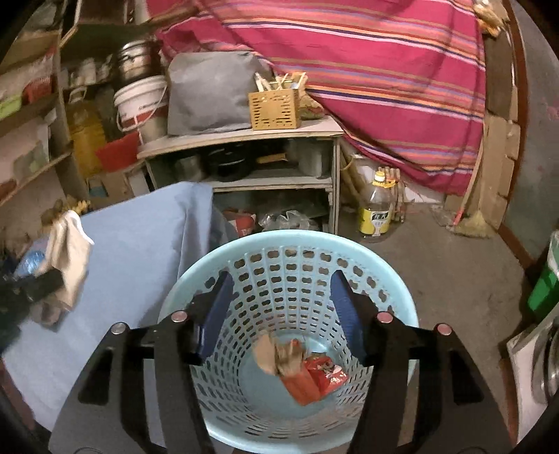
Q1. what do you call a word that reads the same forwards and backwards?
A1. It's called a palindrome.

Q2. How far does the basket located at x=300, y=238 lie from the point of view of this shot in m?
A2. 0.280 meters

Q3. Estimate the distance from the camera to pixel x=267, y=173. Measure in m.
A3. 0.848 meters

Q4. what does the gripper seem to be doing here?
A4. Picking or placing items at a basket

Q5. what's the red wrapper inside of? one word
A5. Basket

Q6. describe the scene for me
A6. A white perforated basket with a few items in it sits in front of the gripper's dark fingers. To the left is a table with a light blue-grey cover, and behind is a cluttered shelf unit with a striped cloth hanging above it. The room looks like a crowded storage or kitchen area with a bare grey floor.

